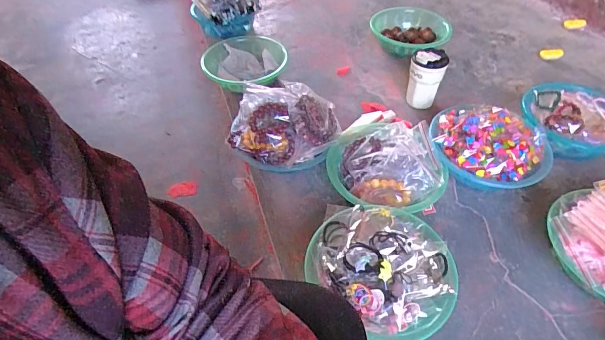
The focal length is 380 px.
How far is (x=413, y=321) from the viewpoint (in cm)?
58.1

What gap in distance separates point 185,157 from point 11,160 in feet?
3.572

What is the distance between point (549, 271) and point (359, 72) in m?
0.705

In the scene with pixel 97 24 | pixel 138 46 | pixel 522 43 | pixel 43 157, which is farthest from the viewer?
pixel 97 24

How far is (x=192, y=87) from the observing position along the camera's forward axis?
148.3cm

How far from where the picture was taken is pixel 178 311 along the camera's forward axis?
0.954ft

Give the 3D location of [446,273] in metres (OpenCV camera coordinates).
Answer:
(0.228, 0.163, 0.606)

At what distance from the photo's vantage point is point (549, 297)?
0.660 metres

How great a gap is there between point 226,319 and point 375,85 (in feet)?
3.066

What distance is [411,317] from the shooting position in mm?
581

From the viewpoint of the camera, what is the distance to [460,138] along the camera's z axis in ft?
2.597

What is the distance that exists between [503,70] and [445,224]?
62.3 centimetres

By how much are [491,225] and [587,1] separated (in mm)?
1005

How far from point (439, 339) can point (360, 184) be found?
0.304 m

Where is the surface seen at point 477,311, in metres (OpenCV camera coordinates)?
(0.296, 0.238, 0.647)

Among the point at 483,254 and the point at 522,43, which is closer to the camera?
the point at 483,254

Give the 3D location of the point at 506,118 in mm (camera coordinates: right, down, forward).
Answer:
(419, -107, 791)

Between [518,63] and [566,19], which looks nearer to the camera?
[518,63]

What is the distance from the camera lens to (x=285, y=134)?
810 millimetres

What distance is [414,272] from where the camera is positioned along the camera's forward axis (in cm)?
59.7

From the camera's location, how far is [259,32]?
1.388 metres

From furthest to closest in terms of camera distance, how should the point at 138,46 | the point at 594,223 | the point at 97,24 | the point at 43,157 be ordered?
the point at 97,24
the point at 138,46
the point at 594,223
the point at 43,157

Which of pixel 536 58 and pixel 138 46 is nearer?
pixel 536 58
